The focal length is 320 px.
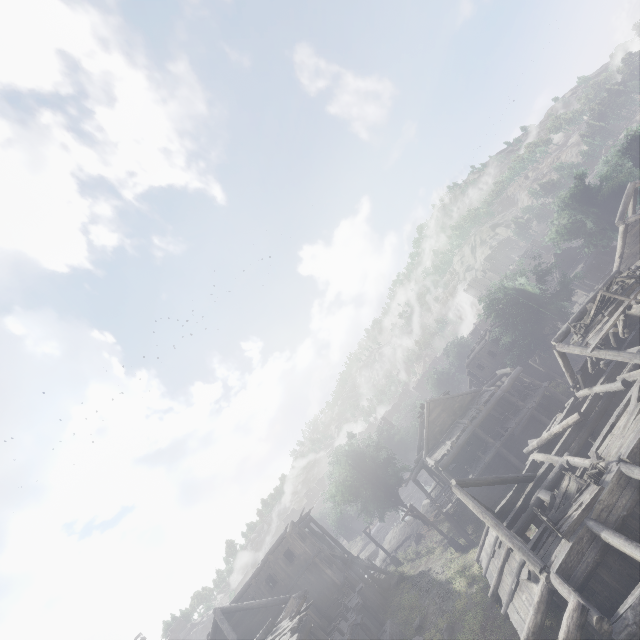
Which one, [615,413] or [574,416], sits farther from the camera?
[574,416]

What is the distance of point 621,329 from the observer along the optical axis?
63.5 ft

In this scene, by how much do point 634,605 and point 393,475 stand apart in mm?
29291

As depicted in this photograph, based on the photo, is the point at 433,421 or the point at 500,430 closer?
the point at 500,430

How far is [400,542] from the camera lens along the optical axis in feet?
133

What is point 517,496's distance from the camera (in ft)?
61.7

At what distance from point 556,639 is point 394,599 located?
17.8 meters

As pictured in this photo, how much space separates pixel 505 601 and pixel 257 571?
2042 centimetres

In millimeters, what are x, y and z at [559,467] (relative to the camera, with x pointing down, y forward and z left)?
(7105, 15414, -11536)

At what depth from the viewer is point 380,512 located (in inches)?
1411

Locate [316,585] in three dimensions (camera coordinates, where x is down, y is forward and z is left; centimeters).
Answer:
(2079, 2506, 27)

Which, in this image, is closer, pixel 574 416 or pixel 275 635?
pixel 275 635

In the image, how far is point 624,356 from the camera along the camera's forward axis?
543 inches

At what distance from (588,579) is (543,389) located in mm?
20006

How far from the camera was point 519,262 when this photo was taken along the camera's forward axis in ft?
117

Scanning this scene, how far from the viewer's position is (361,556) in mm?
63312

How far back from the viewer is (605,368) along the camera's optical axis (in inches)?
765

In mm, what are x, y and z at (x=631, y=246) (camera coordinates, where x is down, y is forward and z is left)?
(-4917, 21406, -20838)

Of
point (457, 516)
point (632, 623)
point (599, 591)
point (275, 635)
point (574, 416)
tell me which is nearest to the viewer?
point (632, 623)

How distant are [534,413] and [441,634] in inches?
679

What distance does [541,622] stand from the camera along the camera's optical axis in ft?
35.1

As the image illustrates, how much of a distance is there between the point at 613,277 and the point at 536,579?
590 inches

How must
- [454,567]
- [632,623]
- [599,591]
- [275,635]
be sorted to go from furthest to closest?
[454,567], [275,635], [599,591], [632,623]
